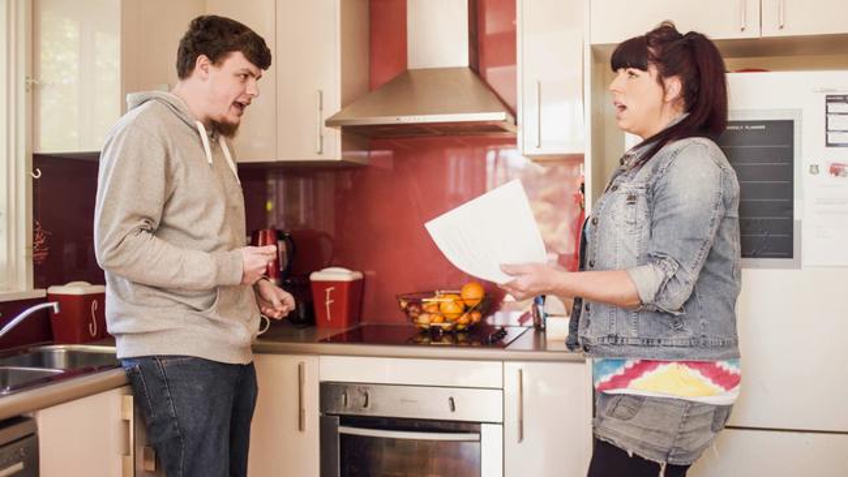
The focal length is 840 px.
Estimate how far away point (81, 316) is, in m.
2.484
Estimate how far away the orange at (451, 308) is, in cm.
267.0
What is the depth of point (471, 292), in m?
2.758
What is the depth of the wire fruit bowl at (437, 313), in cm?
268.9
